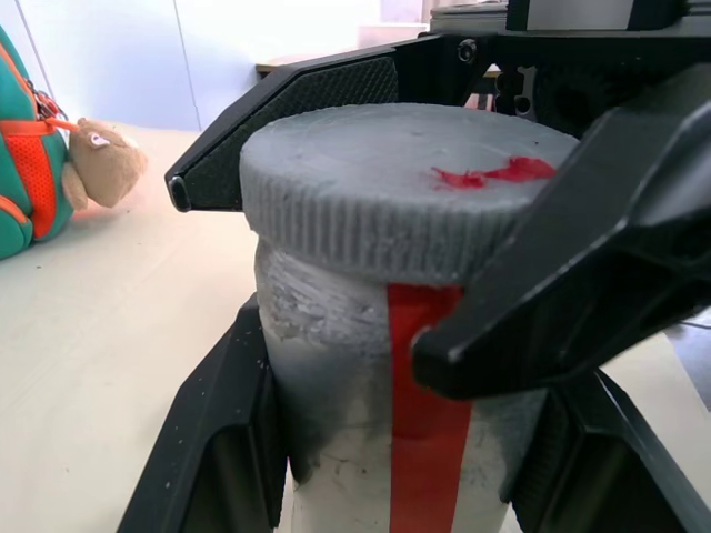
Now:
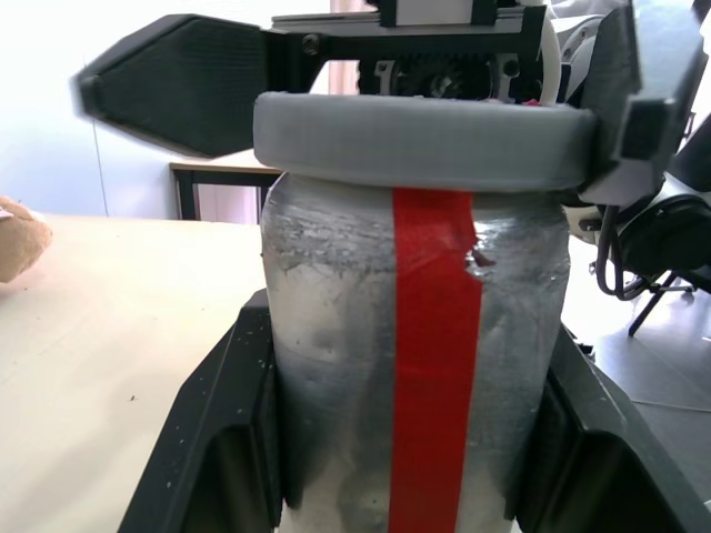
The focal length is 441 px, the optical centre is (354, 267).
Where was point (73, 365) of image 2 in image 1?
[171, 296]
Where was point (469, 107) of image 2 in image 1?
moved
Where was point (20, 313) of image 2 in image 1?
[124, 238]
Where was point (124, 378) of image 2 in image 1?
[216, 312]
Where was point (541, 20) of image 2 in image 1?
out of view
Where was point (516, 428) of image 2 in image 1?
on the gripper
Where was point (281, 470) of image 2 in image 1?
on the gripper
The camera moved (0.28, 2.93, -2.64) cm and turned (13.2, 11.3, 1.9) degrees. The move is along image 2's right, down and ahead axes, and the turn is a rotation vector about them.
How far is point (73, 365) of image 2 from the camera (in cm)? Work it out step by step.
Match in image 1: (171, 296)
Lens distortion: small
Corrected for the turn = (171, 296) rotated by (-13.2, -11.3, -1.9) degrees = (49, 420)
Shift in y = 420 - 365 = 55 px
Pixels from centre = 420 - 267 = 153 px
Depth = (focal length · move down - pixels from centre · move ahead) / shift = (441 · 2.93 - 153 · (-2.64)) / 55 = (1292.13 - (-403.92)) / 55 = 1696.05 / 55 = 30.8 cm
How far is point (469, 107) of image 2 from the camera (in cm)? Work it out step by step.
Match in image 1: it moved, so can't triangulate
Depth ≈ 5.4 cm
